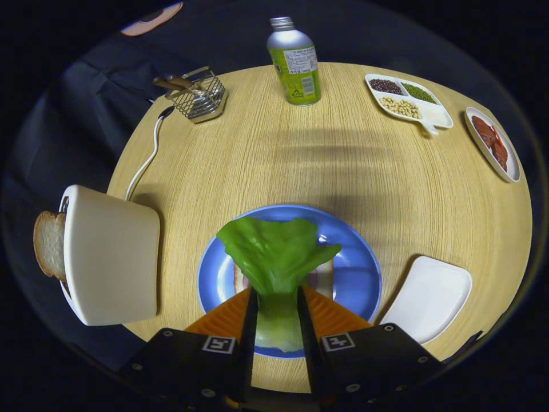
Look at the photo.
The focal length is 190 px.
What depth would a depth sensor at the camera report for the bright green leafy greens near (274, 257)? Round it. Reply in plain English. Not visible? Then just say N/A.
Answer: The estimated depth of the bright green leafy greens near (274, 257) from the camera is 15 centimetres.
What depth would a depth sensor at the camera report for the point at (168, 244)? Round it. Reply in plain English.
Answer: The camera depth at the point at (168, 244) is 27 centimetres.
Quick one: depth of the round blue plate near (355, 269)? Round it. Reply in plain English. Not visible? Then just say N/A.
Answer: The camera is separated from the round blue plate near (355, 269) by 18 centimetres.
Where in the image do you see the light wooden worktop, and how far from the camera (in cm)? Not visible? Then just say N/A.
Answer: (304, 166), 25 centimetres
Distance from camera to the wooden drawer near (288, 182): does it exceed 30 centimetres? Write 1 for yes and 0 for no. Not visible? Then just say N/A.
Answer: N/A
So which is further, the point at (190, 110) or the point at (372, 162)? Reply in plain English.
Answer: Comparing how far the point at (190, 110) and the point at (372, 162) are from the camera, the farther is the point at (190, 110).
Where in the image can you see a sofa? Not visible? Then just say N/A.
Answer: N/A
